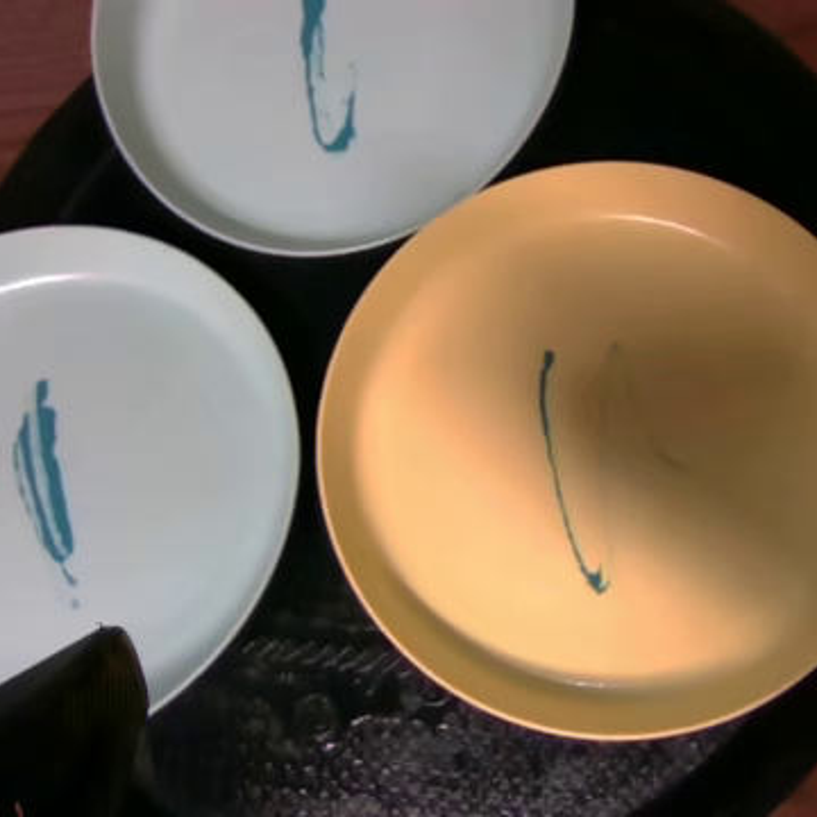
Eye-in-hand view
<question>Suppose you drive the end effector forward by 7cm. Would you still come up short of the marked pale yellow plate at [616, 443]? True or false?</question>
<answer>true</answer>
<question>Lateral offset, tool tip to the marked pale yellow plate at [616, 443] (centimeters)? Answer in a sentence.</question>
<answer>In the left-right direction, the marked pale yellow plate at [616, 443] is displaced from the claw by 4.3cm to the right.</answer>
